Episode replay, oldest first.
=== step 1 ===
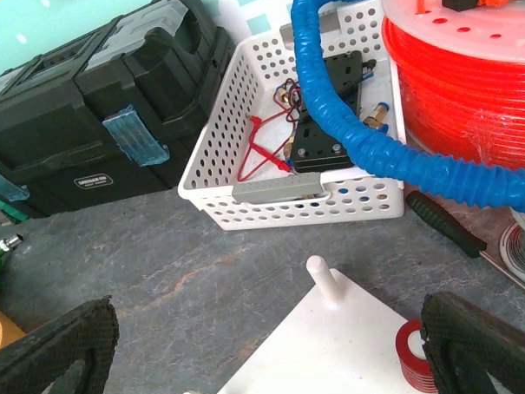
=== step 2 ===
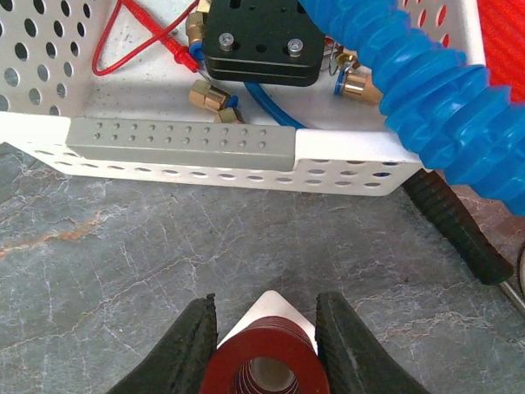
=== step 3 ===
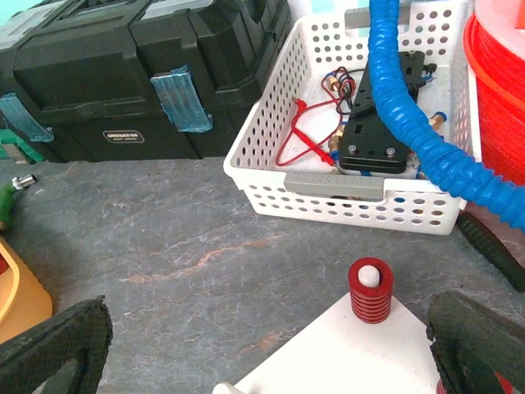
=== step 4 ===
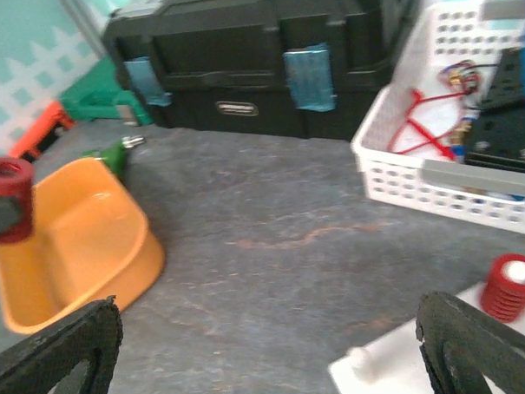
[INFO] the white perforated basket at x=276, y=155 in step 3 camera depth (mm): 407
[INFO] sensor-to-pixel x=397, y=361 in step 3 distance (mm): 238
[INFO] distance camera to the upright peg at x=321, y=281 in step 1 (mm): 243
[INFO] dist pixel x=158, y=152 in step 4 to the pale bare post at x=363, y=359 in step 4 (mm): 436
